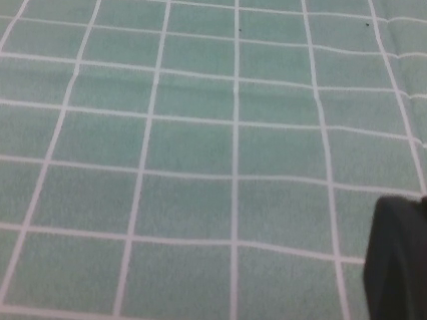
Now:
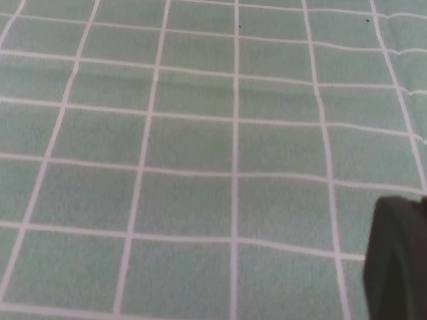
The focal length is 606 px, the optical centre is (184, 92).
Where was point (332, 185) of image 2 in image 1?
[331, 188]
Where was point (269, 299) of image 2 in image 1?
[268, 302]
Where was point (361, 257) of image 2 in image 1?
[360, 260]
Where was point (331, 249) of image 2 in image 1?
[330, 252]
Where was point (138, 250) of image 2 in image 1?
[139, 252]
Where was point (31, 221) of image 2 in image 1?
[32, 223]
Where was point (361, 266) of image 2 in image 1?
[360, 269]
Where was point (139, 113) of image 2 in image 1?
[140, 116]
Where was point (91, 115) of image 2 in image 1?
[92, 118]
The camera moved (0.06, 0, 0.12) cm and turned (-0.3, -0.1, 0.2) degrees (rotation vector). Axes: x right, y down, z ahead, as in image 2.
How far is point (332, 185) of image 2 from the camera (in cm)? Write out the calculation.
Same point in image 1: (331, 188)
Lens distortion: small
Corrected for the turn = (331, 188) rotated by (0.3, 0.1, -0.2) degrees = (332, 184)
Parallax in y = 184 - 185 = -1 px, too small to triangulate
Depth ~ 33.8 cm
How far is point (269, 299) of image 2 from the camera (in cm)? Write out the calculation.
Same point in image 1: (268, 302)
Lens distortion: small
Corrected for the turn = (268, 302) rotated by (0.3, 0.1, -0.2) degrees = (270, 298)
Parallax in x = 270 - 269 = 1 px, too small to triangulate
Depth ~ 28.5 cm
